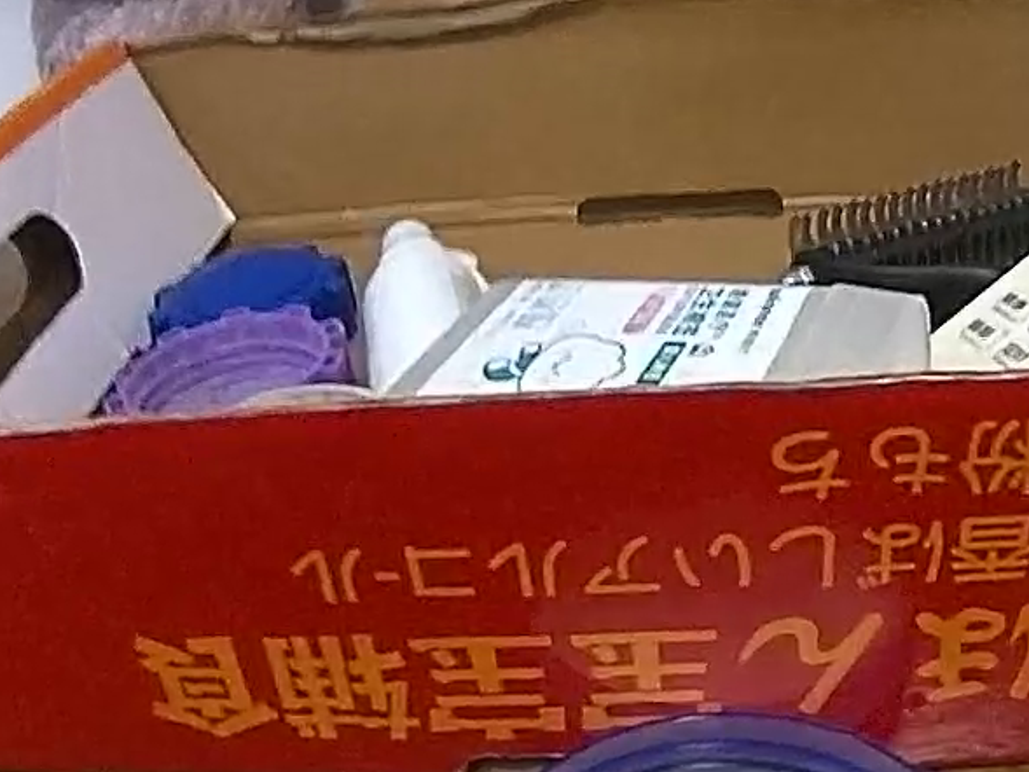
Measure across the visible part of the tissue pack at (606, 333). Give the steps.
True span ≈ 8.6 cm
Endpoints: (429, 342), (928, 318)
Span in the image = √((928 - 429)² + (342 - 318)²) = 500 px
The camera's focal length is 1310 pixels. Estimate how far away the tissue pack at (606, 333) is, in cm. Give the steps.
Depth = focal length · true span / span in the image = 1310 · 8.6 / 500 = 22.5 cm
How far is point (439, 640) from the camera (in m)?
0.17
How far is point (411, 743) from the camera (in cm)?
18.8
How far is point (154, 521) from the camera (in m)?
0.16
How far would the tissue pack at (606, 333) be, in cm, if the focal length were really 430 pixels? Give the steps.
Depth = focal length · true span / span in the image = 430 · 8.6 / 500 = 7.4 cm
